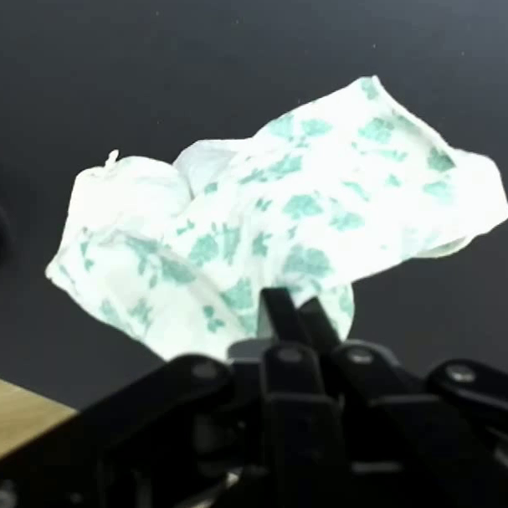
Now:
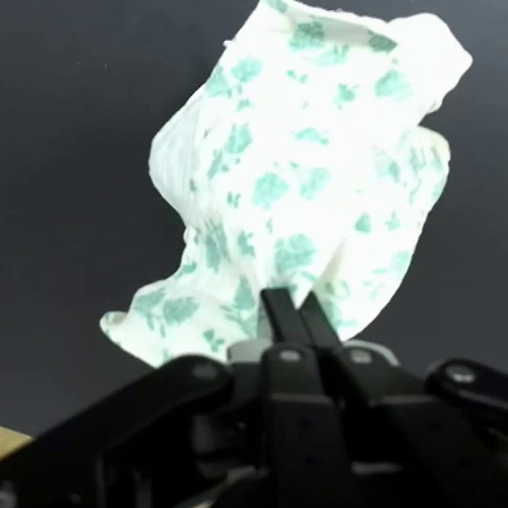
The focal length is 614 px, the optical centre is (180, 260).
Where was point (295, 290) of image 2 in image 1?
moved
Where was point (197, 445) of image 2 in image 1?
on the gripper
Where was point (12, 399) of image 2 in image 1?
[66, 381]
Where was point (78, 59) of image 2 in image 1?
[136, 118]
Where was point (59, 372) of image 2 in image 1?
[106, 363]
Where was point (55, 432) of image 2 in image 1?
on the gripper
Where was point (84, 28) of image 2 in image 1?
[143, 95]
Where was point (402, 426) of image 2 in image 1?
on the gripper
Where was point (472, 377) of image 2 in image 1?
on the gripper
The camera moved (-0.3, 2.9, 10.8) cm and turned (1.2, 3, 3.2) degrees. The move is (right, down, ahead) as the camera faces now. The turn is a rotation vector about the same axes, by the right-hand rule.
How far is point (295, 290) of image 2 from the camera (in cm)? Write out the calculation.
Same point in image 1: it moved, so can't triangulate
Depth by eye: about 16.2 cm
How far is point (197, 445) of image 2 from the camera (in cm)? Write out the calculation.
Same point in image 1: it moves with the camera, so can't triangulate
Depth by eye: about 12.2 cm
